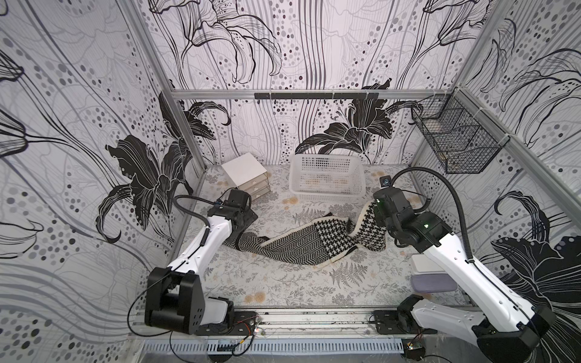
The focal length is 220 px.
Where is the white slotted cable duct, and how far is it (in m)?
(391, 345), 0.712 m
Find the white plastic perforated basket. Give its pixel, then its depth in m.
(314, 178), 1.172 m
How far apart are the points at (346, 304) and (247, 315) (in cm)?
35.3
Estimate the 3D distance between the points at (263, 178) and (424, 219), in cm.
71.4
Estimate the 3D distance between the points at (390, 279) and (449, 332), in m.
0.309
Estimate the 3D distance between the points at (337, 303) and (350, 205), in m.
0.443
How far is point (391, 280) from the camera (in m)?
0.842
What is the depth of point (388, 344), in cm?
71.3
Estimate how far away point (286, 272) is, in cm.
86.8
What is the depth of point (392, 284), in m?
0.831
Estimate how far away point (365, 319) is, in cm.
76.1
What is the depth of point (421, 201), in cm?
110.2
